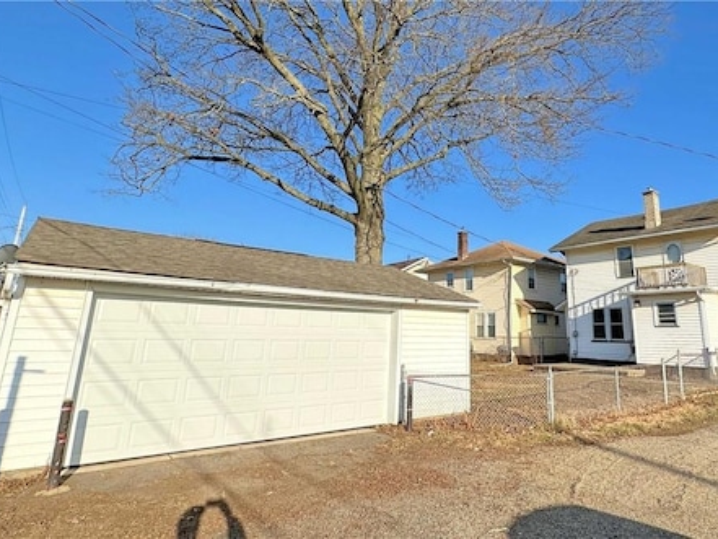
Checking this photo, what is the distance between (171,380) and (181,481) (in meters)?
1.53

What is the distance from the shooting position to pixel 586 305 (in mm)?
21450

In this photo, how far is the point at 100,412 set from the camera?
594 centimetres

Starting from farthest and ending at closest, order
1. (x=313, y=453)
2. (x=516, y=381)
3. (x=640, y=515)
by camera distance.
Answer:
1. (x=516, y=381)
2. (x=313, y=453)
3. (x=640, y=515)

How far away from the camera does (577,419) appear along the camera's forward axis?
7.96 metres

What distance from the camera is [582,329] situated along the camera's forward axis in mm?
21395

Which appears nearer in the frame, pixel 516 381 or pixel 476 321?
pixel 516 381

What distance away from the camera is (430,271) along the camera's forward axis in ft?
100

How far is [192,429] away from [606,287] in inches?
788

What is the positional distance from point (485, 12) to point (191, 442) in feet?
36.4

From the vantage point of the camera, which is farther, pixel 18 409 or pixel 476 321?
pixel 476 321

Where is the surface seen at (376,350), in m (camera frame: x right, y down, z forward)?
(0.35, 1.50, 8.33)

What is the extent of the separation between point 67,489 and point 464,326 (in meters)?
6.95

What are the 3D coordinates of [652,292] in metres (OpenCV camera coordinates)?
(11.93, 0.93, 17.53)

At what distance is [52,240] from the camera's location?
6460 millimetres

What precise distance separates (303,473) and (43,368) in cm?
330

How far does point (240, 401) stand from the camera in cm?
686

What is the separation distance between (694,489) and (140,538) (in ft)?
18.1

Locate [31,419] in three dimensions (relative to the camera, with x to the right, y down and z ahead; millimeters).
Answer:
(-3730, 1722, 5545)

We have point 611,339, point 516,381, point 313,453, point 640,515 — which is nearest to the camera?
point 640,515

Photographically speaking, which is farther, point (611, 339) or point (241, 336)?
point (611, 339)

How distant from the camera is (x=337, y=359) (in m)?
7.84

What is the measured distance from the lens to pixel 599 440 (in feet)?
22.8
